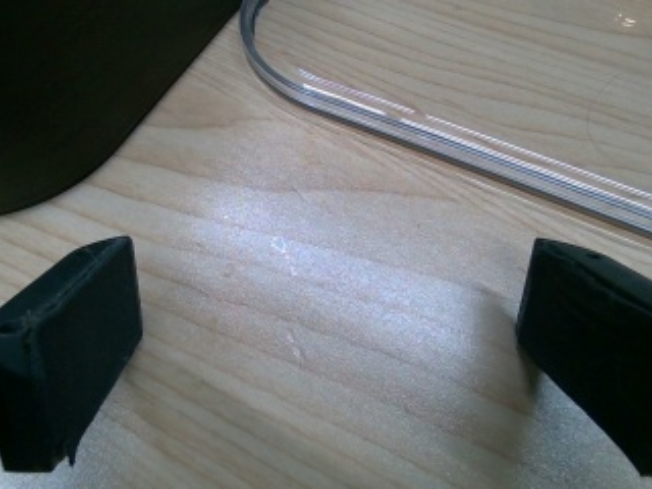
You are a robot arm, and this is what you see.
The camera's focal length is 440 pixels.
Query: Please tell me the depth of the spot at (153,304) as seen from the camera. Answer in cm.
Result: Roughly 11.8 cm.
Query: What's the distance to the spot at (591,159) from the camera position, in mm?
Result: Roughly 148 mm.
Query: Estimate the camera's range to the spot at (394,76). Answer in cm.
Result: Roughly 16.0 cm.
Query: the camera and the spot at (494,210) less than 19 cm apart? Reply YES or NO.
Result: YES.
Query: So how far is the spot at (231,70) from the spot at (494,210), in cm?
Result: Roughly 10.1 cm.
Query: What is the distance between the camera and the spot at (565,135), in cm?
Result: Roughly 15.2 cm.
